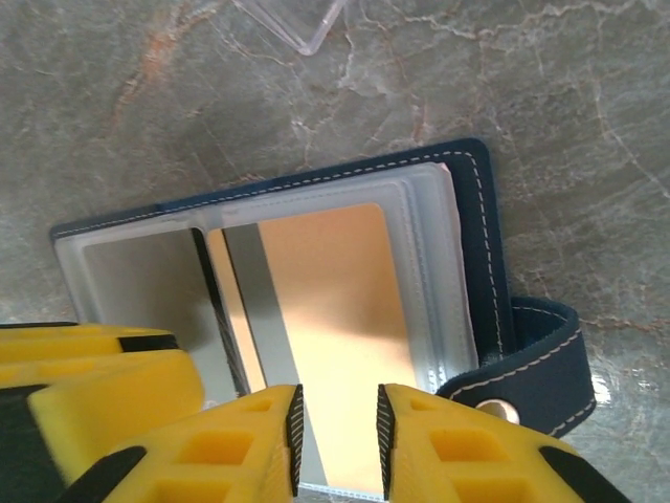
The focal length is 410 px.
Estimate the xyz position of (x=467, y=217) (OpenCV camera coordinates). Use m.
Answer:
(0.030, -0.007, 0.097)

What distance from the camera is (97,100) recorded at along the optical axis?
137 millimetres

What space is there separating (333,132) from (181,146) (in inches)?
2.05

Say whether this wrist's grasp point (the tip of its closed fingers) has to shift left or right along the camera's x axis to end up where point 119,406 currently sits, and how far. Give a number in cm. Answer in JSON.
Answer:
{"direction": "left", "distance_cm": 4.4}

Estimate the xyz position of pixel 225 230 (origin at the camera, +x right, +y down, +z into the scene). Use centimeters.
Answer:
(-3.3, -0.5, 11.8)

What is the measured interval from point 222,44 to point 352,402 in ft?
0.356

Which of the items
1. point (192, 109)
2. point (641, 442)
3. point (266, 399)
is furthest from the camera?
point (192, 109)

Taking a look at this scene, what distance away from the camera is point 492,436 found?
6.7 centimetres

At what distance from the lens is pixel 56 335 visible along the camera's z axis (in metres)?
0.116

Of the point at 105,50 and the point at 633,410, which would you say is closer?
the point at 633,410

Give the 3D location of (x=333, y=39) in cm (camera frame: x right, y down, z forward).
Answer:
(-0.1, -5.3, 10.3)

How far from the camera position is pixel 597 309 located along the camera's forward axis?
0.319 ft

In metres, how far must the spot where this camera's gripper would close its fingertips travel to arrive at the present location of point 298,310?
0.030

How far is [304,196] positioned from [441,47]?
0.048 m

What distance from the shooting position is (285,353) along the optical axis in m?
0.121

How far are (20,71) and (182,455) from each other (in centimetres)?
15.6

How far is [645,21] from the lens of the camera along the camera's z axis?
81mm

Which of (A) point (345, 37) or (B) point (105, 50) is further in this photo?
(B) point (105, 50)

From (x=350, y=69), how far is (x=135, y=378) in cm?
8.8

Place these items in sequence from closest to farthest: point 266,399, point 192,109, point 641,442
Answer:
point 266,399 → point 641,442 → point 192,109

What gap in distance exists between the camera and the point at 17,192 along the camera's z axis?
16.4 cm

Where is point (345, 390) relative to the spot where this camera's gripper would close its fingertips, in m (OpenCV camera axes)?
(0.002, 0.005, 0.023)

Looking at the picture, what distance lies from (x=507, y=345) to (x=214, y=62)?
4.36 inches

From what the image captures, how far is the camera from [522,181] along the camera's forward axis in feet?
0.316

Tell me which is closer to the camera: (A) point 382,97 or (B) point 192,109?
(A) point 382,97

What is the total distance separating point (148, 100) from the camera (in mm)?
129

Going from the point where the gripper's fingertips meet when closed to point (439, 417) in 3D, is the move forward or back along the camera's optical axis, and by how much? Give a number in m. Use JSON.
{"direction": "back", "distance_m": 0.021}
